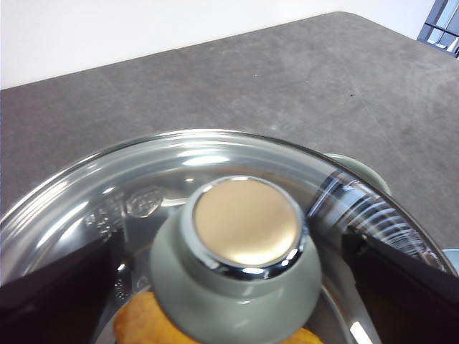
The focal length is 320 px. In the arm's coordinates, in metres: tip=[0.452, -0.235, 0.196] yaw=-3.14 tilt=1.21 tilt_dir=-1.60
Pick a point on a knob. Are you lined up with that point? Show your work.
Knob: pixel (244, 229)
Going straight down, the gripper lands at: (234, 237)
Error right in the image ≈ 0.003 m
Error up in the image ≈ -0.005 m (measured in the arm's xy plane; from this camera angle, the point appears above the landing spot)
Image right, in the arm's axes = (cos(yaw), sin(yaw)) = (cos(-3.14), sin(-3.14)) = (-1.000, -0.002)
Image up, in the arm's axes = (-sin(yaw), cos(yaw)) = (0.002, -1.000)
Move = error right * image right + error up * image up = 0.003 * (-1.000, -0.002) + (-0.005) * (0.002, -1.000) = (-0.003, 0.005) m
New position = tip + move = (0.452, -0.235) + (-0.003, 0.005) = (0.449, -0.230) m
Distance to move = sqrt((-0.003)^2 + 0.005^2) = 0.006 m
Lined up (within 0.02 m)? 0.006 < 0.02, so yes
